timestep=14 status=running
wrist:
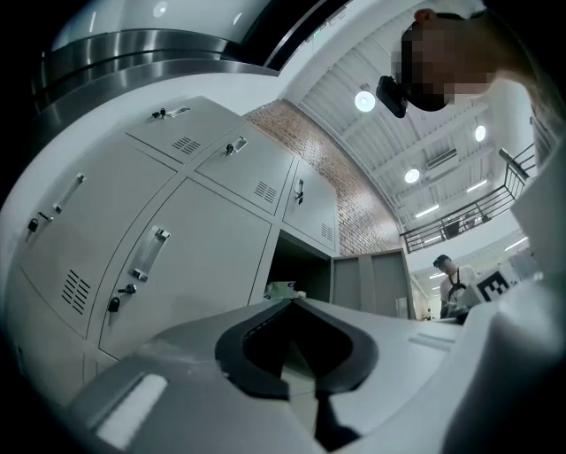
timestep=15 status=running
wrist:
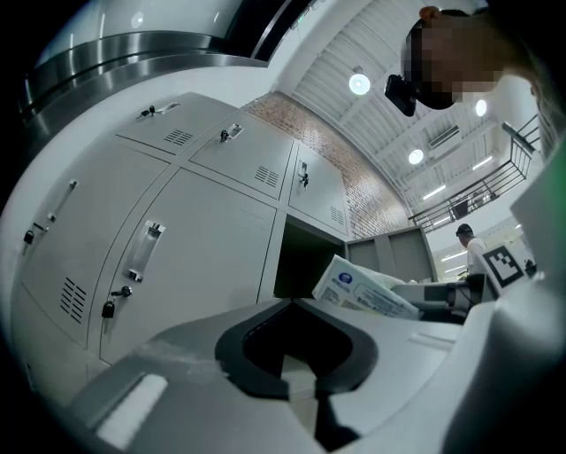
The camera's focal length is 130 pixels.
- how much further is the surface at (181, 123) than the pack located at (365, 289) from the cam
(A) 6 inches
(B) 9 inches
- A
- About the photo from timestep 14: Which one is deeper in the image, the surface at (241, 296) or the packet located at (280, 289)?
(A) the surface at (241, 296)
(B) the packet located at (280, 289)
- B
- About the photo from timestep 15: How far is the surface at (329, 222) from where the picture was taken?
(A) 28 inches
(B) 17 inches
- B
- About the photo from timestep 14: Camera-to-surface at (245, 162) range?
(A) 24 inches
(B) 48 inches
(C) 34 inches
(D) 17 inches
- D
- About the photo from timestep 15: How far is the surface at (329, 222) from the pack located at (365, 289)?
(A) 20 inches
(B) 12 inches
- B
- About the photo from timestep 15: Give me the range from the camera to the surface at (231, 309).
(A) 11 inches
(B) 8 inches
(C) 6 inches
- B
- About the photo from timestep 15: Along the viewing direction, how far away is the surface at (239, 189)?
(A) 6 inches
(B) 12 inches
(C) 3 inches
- B
